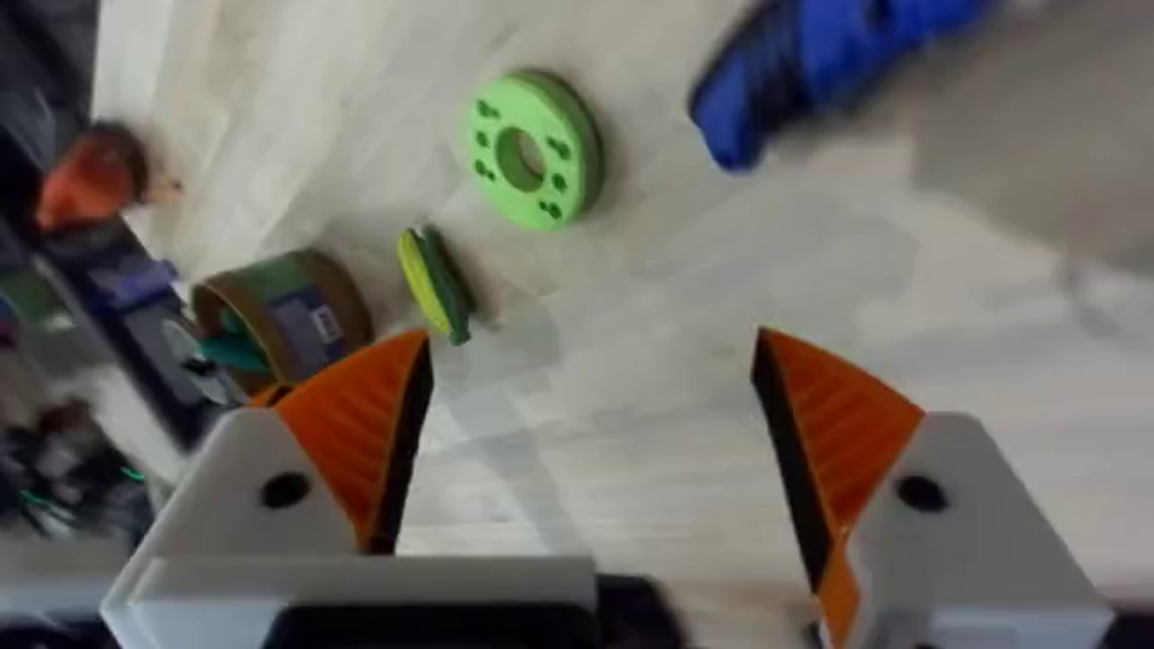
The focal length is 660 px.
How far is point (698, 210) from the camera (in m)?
0.343
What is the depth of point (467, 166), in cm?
43.6
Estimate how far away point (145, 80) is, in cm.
67.2
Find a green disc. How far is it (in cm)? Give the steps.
Position in the image: (527, 110)
Edges: (492, 82), (576, 217)
Size in the image = sqrt((576 - 492)^2 + (217 - 82)^2) = 159 px
True size ≈ 8.6 cm
Distance from the camera = focal length * true size / size in the image = 660 * 8.6 / 159 = 35.7 cm
